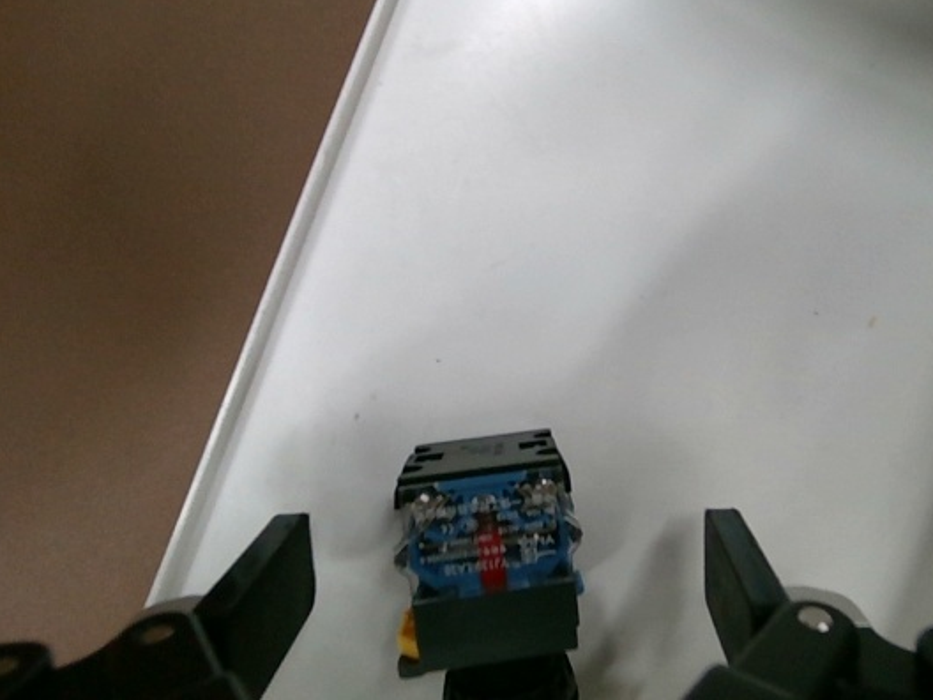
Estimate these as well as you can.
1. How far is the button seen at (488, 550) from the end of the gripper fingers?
3.1 cm.
